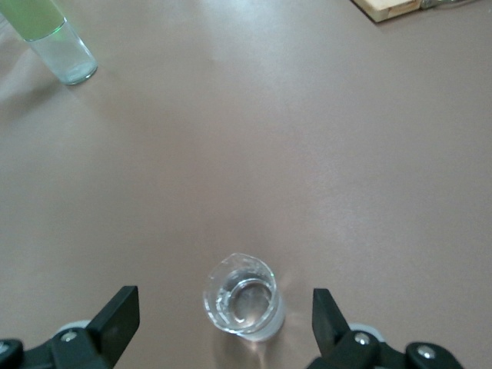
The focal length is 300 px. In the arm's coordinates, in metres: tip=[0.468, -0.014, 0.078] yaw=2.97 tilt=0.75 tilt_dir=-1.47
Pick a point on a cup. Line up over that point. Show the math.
Cup: pixel (243, 304)
Going straight down, the gripper lands at: (259, 320)
Gap right in the picture ~ -0.013 m
Gap up in the picture ~ 0.013 m
Picture right, in the arm's axes = (cos(yaw), sin(yaw)) = (cos(2.97), sin(2.97)) = (-0.985, 0.171)
Picture up, in the arm's axes = (-sin(yaw), cos(yaw)) = (-0.171, -0.985)
Move = gap right * picture right + gap up * picture up = -0.013 * (-0.985, 0.171) + 0.013 * (-0.171, -0.985) = (0.011, -0.015) m
Target = tip + move = (0.468, -0.014) + (0.011, -0.015) = (0.479, -0.029) m
Distance to move = sqrt(0.011**2 + (-0.015)**2) = 0.019 m
Lined up before the move (within 0.02 m)? 0.019 < 0.02, so yes
